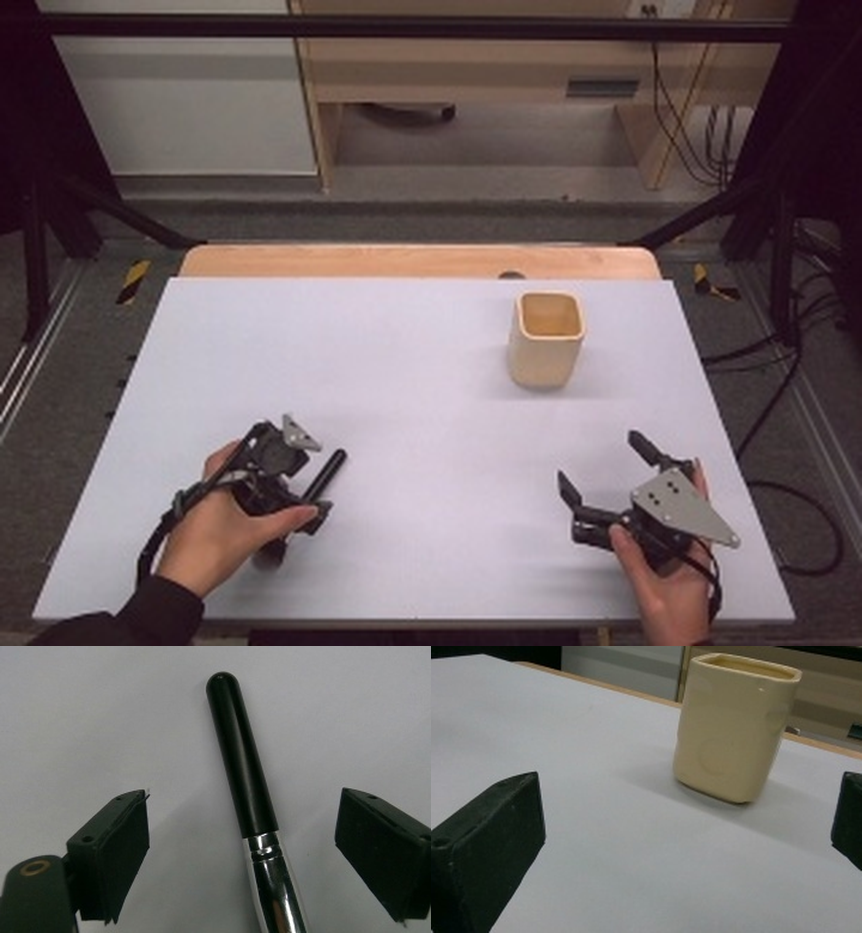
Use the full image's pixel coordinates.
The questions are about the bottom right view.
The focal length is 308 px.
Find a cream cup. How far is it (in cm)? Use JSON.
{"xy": [734, 728], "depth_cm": 22.9}
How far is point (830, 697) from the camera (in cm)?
129.9
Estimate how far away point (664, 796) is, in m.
0.26
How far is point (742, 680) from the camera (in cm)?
21.4
